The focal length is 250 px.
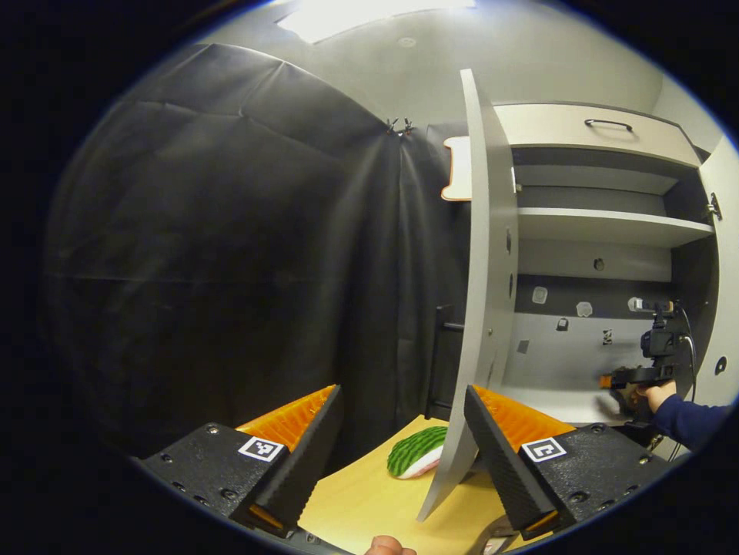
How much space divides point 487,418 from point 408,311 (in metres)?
0.721

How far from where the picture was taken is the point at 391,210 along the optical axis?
811mm

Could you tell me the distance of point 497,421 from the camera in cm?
8.7

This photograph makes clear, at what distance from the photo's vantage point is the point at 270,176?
0.475 m

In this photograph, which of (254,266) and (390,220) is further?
(390,220)

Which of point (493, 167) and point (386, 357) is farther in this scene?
point (386, 357)

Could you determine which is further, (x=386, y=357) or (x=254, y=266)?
(x=386, y=357)

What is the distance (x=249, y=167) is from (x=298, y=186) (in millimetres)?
136

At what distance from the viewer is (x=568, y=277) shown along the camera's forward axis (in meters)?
0.477

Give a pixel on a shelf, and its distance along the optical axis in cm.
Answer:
(606, 226), 30.3 cm

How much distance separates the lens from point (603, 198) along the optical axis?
0.398m

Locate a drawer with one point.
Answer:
(590, 133)

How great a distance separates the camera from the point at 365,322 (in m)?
0.728

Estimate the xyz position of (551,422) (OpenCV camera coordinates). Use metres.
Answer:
(0.080, 0.078, 0.071)

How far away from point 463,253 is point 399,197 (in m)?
0.325

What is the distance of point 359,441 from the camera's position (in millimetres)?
675

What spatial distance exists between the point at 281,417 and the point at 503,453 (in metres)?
0.103

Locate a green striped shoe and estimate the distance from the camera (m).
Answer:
(412,454), 0.638 m

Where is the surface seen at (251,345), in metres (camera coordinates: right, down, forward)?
(-0.256, 0.160, 0.464)

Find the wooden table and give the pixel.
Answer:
[366,502]

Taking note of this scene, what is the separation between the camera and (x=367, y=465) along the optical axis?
0.634 metres
